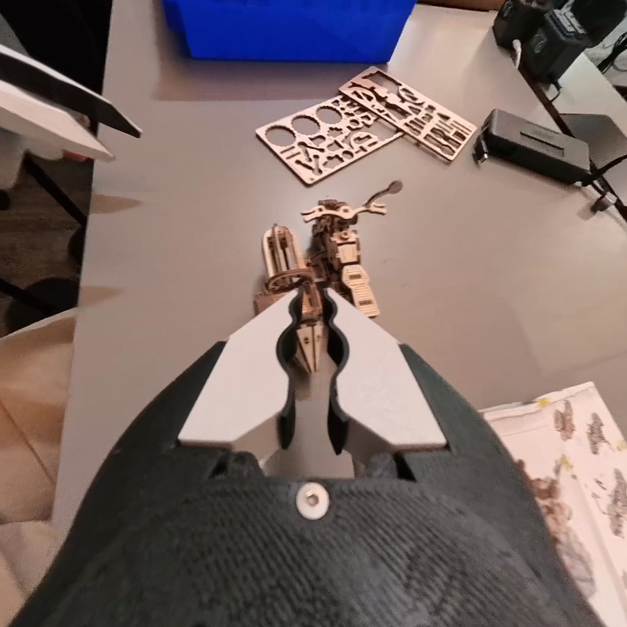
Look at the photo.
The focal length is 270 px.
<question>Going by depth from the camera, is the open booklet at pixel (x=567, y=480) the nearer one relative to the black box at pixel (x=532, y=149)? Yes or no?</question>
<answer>yes</answer>
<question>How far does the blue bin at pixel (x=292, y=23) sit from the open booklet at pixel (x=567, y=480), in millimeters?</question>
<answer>Around 508 millimeters.</answer>
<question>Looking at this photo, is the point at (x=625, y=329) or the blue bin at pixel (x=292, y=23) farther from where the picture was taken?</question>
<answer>The blue bin at pixel (x=292, y=23) is the more distant one.</answer>
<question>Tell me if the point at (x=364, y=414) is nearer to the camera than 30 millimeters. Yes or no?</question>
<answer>no</answer>
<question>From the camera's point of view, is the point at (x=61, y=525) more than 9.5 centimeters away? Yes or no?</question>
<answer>yes</answer>
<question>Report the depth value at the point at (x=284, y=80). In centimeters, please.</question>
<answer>Estimated at 34 centimeters.</answer>
